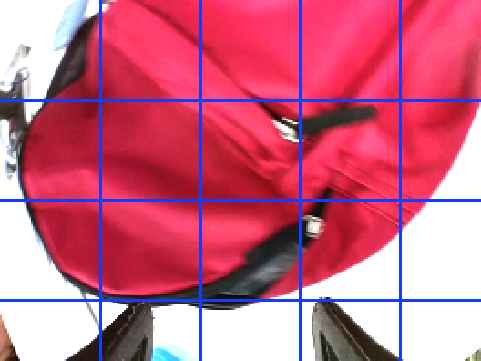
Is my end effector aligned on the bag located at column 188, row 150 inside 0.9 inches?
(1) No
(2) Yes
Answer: 1
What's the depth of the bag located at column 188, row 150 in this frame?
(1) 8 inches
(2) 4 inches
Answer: 1
